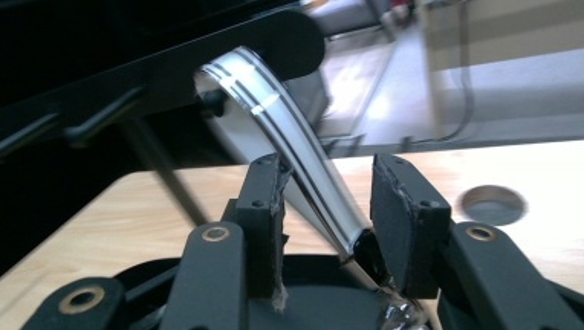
What distance separates point (402,147) from the camera in centimetres?
Answer:
158.1 cm, roughly.
I want the one farther from the camera, the shiny metal handle at (300,159) or point (176,72).
Answer:
Point (176,72) is further away.
How far from the camera would you say point (308,298) is in centimetres?
Answer:
That's 24.2 cm.
Work out how far point (356,9) is from the camera's viewpoint. I need it in centimetres.
Answer:
295.4 cm or so.
For this photo, is point (561,23) or point (471,83) closer to the camera?
Answer:
Point (561,23) is closer to the camera.
what is distance of point (236,32) to the camera
I need it in centimetres.
Answer:
12.3 cm from the camera.
distance point (308,298) and the shiny metal handle at (300,159)
I need it in centimetres.
Answer:
Close to 17.8 cm.
